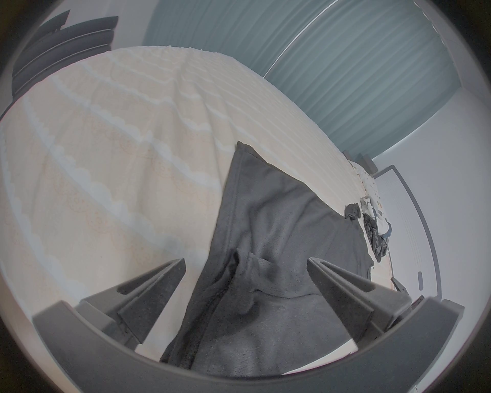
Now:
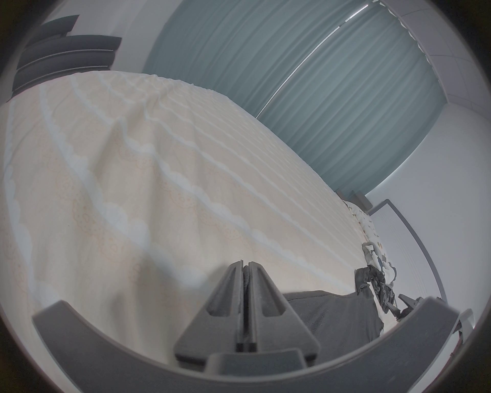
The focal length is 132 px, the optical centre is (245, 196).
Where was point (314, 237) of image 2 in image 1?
[307, 165]
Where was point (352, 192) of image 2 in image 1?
[360, 155]
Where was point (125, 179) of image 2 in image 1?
[189, 109]
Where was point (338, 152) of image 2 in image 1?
[346, 113]
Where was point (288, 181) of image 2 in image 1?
[289, 127]
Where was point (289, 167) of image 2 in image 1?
[292, 119]
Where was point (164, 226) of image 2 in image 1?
[214, 130]
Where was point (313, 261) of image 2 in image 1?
[304, 175]
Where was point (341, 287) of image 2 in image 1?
[328, 203]
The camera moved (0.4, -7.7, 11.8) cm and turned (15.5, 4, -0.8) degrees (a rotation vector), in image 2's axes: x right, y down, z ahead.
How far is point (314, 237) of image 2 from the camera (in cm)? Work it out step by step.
Match in image 1: (307, 165)
Lens distortion: too large to triangulate
Estimated depth ~ 25.8 cm
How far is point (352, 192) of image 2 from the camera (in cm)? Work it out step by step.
Match in image 1: (360, 155)
Lens distortion: too large to triangulate
Estimated depth ~ 149.8 cm
